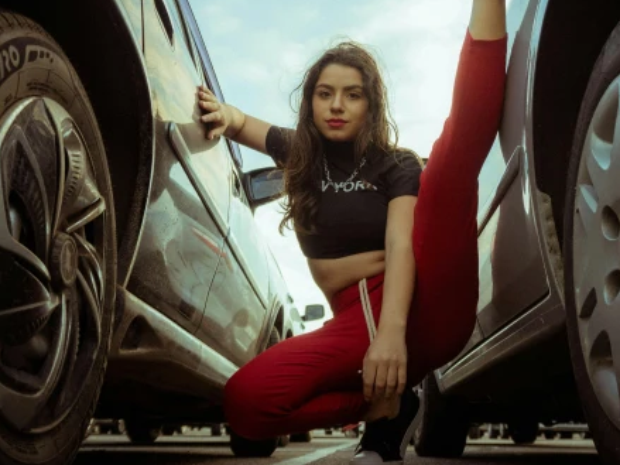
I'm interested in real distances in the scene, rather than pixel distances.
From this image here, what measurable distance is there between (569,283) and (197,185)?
118 centimetres

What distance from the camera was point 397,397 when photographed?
251cm

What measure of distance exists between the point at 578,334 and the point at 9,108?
1.09 metres

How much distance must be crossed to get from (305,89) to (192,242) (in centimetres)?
68

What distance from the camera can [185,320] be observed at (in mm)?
2567

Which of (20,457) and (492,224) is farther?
(492,224)

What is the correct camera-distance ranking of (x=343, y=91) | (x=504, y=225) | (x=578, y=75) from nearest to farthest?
(x=578, y=75)
(x=504, y=225)
(x=343, y=91)

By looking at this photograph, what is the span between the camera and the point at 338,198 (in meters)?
2.71

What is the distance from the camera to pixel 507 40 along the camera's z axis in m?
2.29

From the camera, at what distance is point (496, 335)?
250 centimetres

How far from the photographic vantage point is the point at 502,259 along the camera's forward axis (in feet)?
7.94

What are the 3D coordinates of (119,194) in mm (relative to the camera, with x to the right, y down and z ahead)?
(-430, -87, 2099)

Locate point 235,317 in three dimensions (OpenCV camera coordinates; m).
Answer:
(-0.27, 0.31, 3.39)

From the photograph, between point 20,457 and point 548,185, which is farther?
point 548,185

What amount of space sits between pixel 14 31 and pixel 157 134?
64cm

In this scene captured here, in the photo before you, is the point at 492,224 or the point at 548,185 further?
the point at 492,224

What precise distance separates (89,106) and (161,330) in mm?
698

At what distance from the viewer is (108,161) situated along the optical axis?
2081 millimetres

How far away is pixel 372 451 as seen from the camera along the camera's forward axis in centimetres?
266

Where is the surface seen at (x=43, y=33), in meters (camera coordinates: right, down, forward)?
(-0.48, -0.36, 1.65)

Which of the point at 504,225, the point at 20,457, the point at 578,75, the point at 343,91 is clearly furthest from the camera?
the point at 343,91

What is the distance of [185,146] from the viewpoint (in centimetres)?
245

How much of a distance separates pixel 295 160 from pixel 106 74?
896 millimetres
